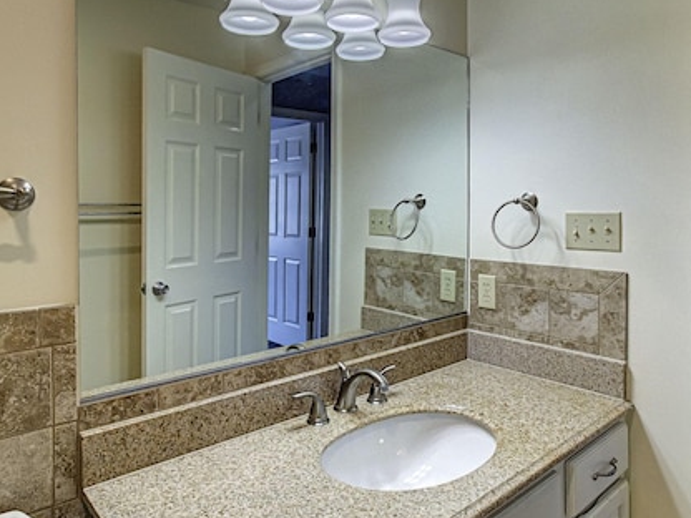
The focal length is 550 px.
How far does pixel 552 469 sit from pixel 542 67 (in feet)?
3.72

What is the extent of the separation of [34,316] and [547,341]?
4.38 feet

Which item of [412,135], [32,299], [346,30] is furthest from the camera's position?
[412,135]

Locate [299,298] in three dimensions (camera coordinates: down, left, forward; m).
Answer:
(0.10, 0.12, 1.44)

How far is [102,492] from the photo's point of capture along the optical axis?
0.96 m

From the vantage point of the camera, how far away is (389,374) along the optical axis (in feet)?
5.11

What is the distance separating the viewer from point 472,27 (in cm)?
182

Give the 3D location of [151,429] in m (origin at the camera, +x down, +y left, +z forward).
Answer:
(0.33, 0.38, 1.06)

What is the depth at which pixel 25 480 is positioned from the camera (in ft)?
3.04

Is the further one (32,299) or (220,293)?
(220,293)

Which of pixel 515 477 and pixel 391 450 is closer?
pixel 515 477

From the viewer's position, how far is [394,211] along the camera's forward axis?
175 cm

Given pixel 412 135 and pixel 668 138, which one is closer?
pixel 668 138

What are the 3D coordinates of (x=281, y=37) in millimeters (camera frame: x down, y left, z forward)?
(-548, 158, 1375)

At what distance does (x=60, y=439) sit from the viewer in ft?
3.17

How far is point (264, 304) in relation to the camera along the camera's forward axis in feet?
4.45

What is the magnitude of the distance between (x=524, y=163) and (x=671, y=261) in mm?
500

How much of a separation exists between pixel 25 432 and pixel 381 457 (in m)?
0.76

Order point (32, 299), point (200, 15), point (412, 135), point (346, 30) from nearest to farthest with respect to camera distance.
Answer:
point (32, 299)
point (200, 15)
point (346, 30)
point (412, 135)

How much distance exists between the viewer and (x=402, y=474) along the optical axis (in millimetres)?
1326

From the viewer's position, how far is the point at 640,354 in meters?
1.47

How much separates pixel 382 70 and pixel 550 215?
660 mm

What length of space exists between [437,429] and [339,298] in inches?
17.6
